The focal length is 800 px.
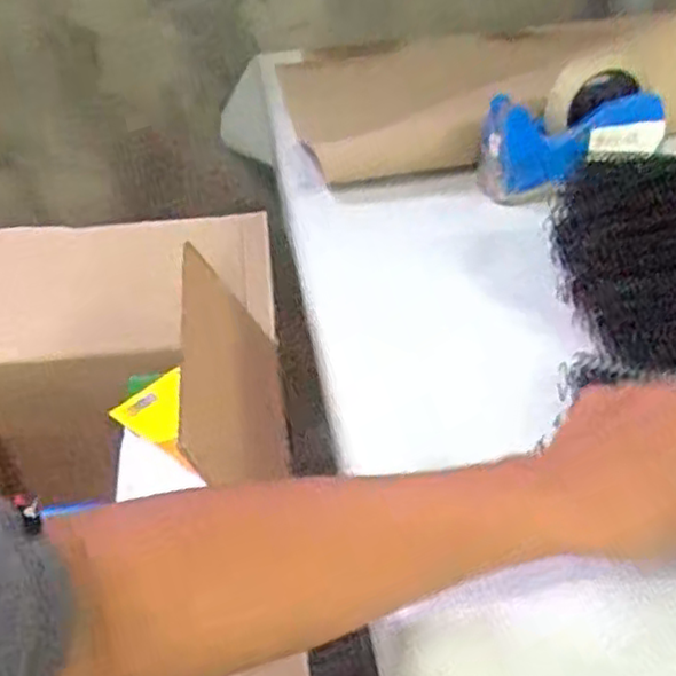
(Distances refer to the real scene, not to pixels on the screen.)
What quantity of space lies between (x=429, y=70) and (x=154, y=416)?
0.698 m

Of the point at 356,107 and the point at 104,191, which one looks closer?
the point at 356,107

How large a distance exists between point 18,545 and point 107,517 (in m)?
0.054

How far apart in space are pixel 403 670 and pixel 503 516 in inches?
3.57

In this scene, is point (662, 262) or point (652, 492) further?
point (662, 262)

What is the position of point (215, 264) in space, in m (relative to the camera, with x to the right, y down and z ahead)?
(-0.118, -0.071, 0.772)

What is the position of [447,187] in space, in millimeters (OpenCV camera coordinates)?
(102, -141, 748)

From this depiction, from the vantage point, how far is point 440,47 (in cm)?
113.4

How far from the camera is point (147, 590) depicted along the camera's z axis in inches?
12.47

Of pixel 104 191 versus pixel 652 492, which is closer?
pixel 652 492

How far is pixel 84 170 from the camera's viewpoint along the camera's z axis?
1325mm

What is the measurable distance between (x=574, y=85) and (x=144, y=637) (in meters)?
0.576

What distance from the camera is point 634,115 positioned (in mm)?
711

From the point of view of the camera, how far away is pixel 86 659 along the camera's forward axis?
1.027 feet

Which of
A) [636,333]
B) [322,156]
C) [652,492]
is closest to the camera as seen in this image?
[652,492]

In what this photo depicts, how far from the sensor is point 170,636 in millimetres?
316

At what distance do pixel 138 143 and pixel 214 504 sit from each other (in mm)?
1075

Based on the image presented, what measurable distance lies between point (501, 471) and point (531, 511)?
0.069ft

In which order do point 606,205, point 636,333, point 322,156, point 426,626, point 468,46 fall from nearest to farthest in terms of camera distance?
point 426,626 < point 636,333 < point 606,205 < point 322,156 < point 468,46

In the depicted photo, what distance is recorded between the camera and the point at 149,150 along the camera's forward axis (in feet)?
4.342

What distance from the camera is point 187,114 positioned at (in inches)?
50.56

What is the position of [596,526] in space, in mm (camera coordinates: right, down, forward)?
(106, 77, 333)

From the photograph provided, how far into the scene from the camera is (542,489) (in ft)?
1.096
